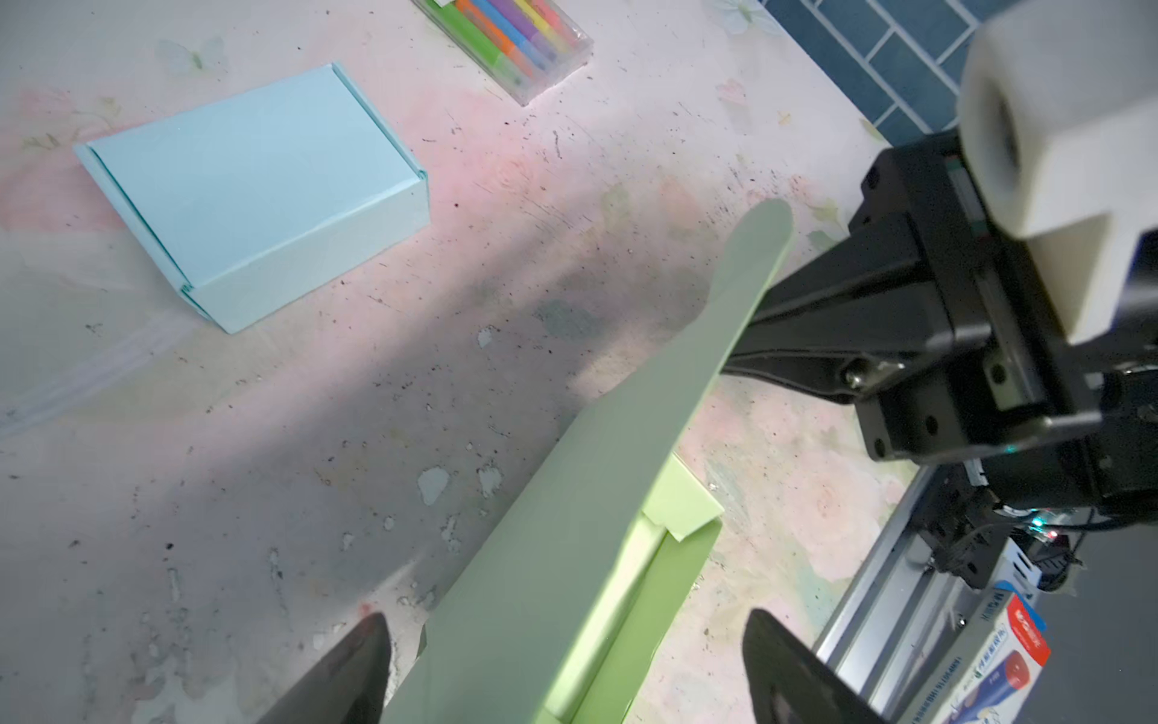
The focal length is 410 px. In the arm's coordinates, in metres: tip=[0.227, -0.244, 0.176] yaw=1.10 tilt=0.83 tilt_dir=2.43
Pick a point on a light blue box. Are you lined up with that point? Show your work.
Light blue box: pixel (263, 189)
Going straight down, the gripper lands at: (489, 581)
Error right in the picture ≈ -0.149 m
Error up in the picture ≈ 0.206 m
Picture right, in the arm's axes = (cos(yaw), sin(yaw)) = (cos(1.10), sin(1.10)) = (0.454, 0.891)
Picture up, in the arm's axes = (-sin(yaw), cos(yaw)) = (-0.891, 0.454)
Move = error right · picture right + error up · picture up = -0.149 · (0.454, 0.891) + 0.206 · (-0.891, 0.454) = (-0.251, -0.039) m
Goal = tip + move = (0.227, -0.244) + (-0.251, -0.039) = (-0.024, -0.283) m
Distance to move = √((-0.251)² + (-0.039)²) = 0.254 m
Lined up (within 0.02 m)? 0.254 ≥ 0.02, so no
